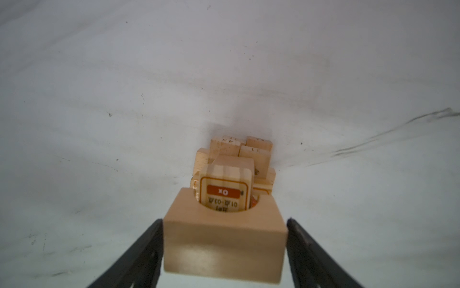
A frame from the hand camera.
distance from fingertips to the small tan wooden block at pixel <224, 251>?
=> 1.6 cm
